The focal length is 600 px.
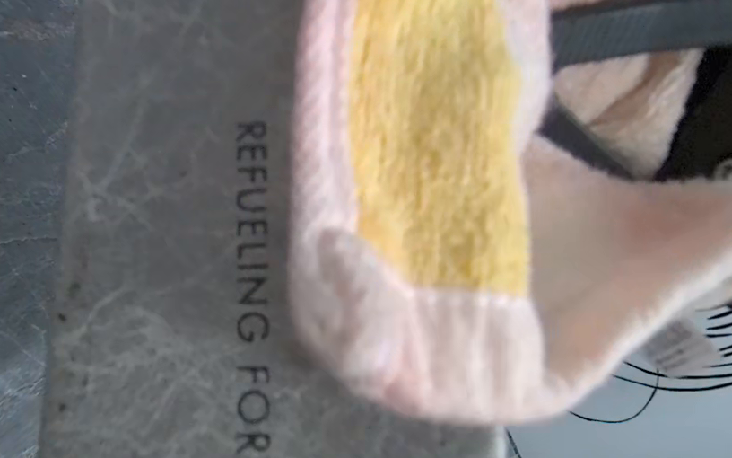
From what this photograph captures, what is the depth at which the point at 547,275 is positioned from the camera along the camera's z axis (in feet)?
0.275

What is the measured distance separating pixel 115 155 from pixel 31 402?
0.579ft

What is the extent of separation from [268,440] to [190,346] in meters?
0.015

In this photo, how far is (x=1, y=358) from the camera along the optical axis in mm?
209

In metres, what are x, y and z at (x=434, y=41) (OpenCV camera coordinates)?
(0.007, -0.021, 0.079)

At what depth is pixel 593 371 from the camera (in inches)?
3.03

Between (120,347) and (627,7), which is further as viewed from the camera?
(627,7)

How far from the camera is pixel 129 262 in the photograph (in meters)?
0.078

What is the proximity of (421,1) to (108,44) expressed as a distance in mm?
47

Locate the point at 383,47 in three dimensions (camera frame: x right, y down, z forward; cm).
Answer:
(0.1, -2.0, 7.6)

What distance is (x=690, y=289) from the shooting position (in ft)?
0.279

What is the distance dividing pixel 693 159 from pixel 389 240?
0.358 feet

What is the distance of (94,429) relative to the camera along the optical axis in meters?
0.073

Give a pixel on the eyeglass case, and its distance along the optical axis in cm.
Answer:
(271, 417), 7.4 cm

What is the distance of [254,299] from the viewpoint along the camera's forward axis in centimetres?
7.7

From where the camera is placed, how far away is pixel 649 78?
14.4 cm
